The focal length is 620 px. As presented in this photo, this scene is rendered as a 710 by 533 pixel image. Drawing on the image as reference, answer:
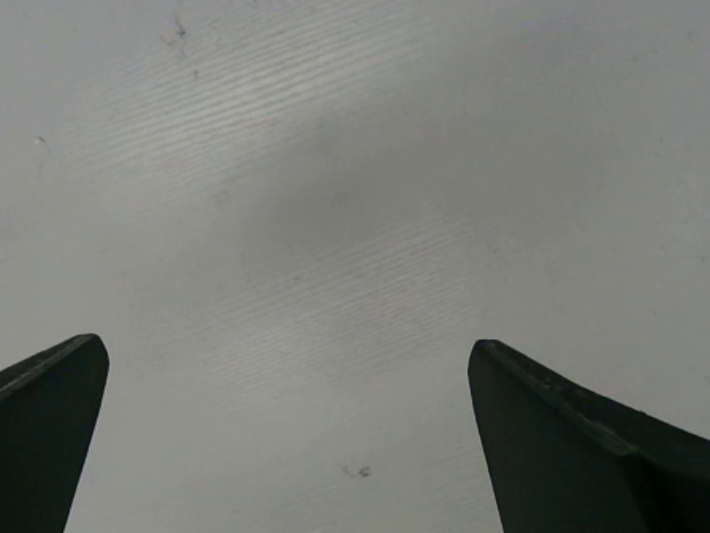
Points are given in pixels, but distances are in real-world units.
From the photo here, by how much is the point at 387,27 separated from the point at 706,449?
0.28 metres

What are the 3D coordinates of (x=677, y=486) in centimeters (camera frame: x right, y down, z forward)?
(3.5, 2.4, 6.9)

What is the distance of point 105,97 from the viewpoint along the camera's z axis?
322 millimetres

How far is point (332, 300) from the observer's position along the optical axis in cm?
35.6

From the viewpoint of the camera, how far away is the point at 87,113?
324 millimetres

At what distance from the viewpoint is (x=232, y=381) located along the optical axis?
36.4 centimetres

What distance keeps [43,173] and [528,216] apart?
10.60 inches

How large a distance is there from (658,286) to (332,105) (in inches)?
8.40

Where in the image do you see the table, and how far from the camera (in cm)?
(317, 80), 32.8 cm

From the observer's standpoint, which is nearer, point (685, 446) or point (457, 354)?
point (685, 446)

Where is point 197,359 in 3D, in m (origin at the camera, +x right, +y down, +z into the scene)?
(-0.093, 0.055, 0.359)

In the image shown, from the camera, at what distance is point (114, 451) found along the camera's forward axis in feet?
1.21

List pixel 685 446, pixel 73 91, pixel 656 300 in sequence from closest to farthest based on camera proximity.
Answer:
pixel 685 446, pixel 73 91, pixel 656 300

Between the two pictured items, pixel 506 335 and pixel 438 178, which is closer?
pixel 438 178

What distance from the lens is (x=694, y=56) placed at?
339 mm

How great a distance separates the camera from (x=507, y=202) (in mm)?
350

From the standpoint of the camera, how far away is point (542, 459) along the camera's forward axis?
0.352 ft

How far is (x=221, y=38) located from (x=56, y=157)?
11.1cm
